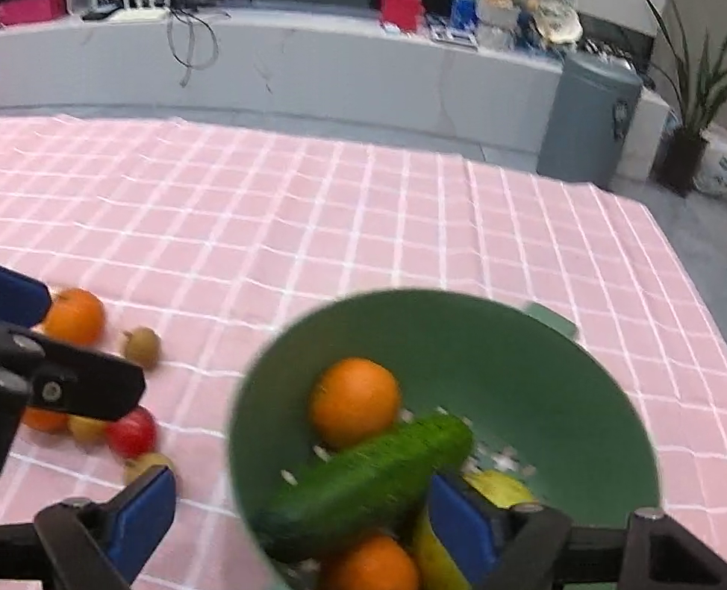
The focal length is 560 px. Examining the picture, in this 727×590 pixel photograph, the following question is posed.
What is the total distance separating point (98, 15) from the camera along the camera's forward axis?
1.66 metres

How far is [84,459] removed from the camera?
27.6 cm

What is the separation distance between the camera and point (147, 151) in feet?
1.91

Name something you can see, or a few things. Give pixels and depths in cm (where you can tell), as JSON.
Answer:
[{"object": "cucumber", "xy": [372, 484], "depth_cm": 21.3}, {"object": "red fruit", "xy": [131, 431]}, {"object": "green colander", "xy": [551, 365], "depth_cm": 28.7}, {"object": "kiwi", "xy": [142, 345], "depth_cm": 32.3}, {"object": "yellow-green pear", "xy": [498, 485]}, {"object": "low white counter", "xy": [238, 58], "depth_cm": 166.6}]

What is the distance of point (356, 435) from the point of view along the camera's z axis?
262 mm

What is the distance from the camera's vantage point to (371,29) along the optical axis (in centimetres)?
165.9

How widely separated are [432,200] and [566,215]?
0.497ft

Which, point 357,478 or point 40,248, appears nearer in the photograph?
point 357,478

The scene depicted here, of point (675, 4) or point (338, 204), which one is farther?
point (675, 4)

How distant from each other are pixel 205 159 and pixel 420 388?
0.38 m

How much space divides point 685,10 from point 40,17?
242.1 centimetres

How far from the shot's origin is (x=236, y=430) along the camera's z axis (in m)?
0.22

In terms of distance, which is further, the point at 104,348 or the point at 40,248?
the point at 40,248

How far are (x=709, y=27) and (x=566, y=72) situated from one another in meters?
0.83

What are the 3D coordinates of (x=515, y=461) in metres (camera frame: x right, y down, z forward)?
(0.090, 0.094, 0.305)

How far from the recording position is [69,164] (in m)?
0.55

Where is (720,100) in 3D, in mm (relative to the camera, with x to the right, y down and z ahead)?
(1259, -701, 1567)

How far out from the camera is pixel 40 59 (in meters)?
1.65
